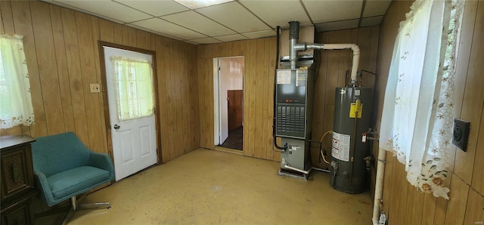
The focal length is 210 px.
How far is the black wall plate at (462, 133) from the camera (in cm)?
76.0
